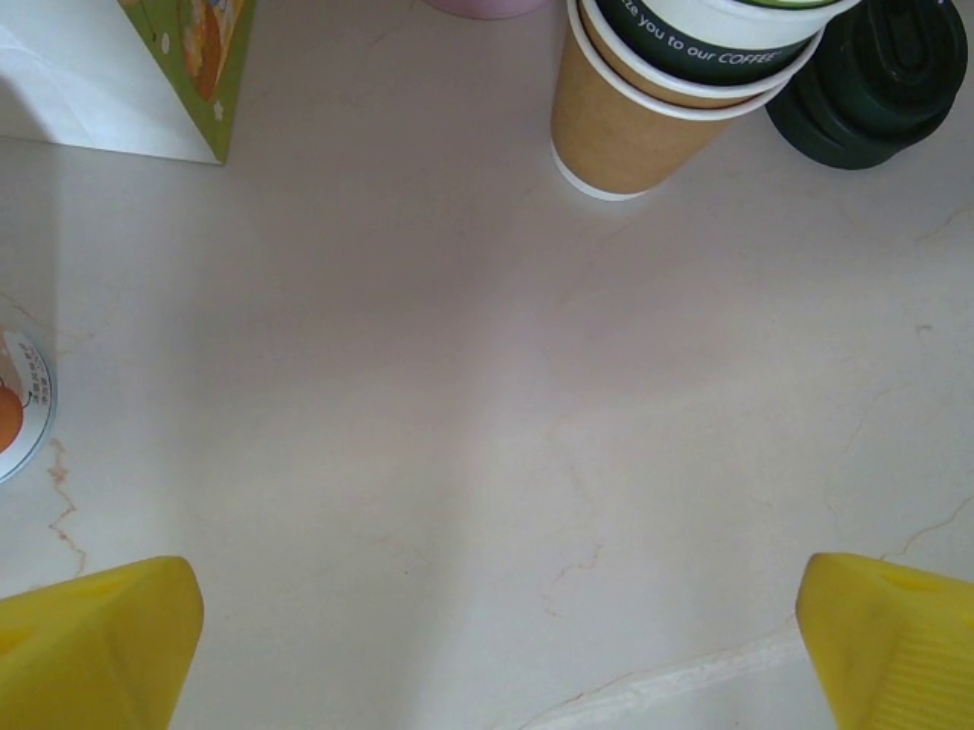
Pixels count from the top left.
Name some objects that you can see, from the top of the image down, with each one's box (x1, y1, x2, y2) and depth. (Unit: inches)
1. brown paper cup: [551, 0, 779, 201], 9.4 in
2. black plastic cup lid: [852, 0, 968, 116], 11.0 in
3. green and white box: [0, 0, 256, 163], 8.4 in
4. brown paper cup: [578, 3, 756, 110], 7.8 in
5. black plastic cup lid: [766, 84, 892, 170], 11.9 in

